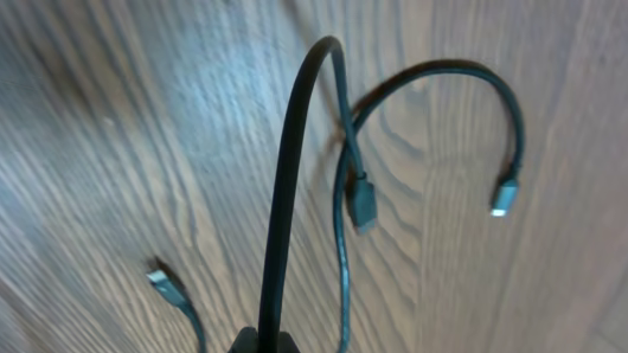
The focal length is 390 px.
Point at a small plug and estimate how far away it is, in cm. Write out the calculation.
Position in the image: (360, 191)
Edge pixels: (347, 205), (375, 203)
Span in the image = √((375 - 347)² + (205 - 203)²) = 28 px
Real span ≈ 1.6 cm
Distance = focal length · real span / span in the image = 390 · 1.6 / 28 = 22.3 cm
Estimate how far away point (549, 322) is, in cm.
40.5
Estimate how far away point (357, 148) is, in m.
0.193
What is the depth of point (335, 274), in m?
0.249
